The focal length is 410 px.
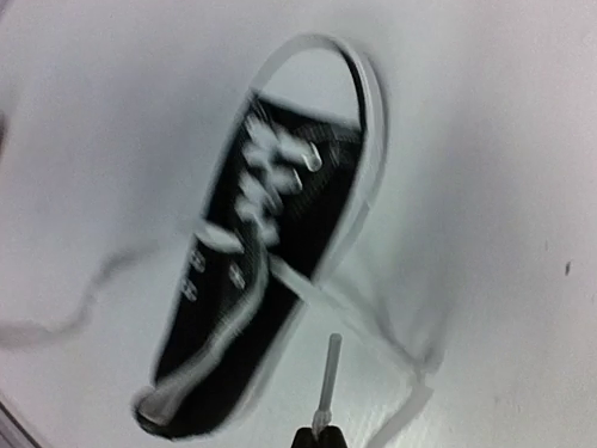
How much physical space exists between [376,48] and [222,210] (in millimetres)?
148

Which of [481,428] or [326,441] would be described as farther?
[481,428]

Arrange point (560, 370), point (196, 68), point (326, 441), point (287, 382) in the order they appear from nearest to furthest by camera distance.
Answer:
point (326, 441)
point (560, 370)
point (287, 382)
point (196, 68)

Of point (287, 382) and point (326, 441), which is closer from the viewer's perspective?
point (326, 441)

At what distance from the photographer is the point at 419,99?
0.241 m

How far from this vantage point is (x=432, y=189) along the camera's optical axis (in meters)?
0.228

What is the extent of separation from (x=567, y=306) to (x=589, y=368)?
0.128 ft

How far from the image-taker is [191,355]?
0.706ft

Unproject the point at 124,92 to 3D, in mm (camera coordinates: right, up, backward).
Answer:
(-151, 114, -324)

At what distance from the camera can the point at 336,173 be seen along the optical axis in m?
0.217

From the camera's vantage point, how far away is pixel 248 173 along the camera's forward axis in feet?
0.710

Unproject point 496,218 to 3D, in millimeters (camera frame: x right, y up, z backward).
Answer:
(111, 4, -214)

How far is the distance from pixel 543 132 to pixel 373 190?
11.2 cm

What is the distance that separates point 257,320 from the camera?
0.685ft

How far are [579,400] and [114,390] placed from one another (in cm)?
31.3

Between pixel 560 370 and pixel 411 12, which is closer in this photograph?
pixel 560 370

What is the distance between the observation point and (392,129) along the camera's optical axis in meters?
0.242

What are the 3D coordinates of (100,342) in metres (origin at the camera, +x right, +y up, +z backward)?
(-0.153, -0.090, -0.284)

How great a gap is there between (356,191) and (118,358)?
0.210 metres

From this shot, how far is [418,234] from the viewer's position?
0.226 metres

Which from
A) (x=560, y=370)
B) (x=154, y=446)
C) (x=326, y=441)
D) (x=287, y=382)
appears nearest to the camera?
(x=326, y=441)

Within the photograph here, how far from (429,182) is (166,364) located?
7.36 inches

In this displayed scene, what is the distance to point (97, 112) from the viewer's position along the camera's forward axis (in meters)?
0.331
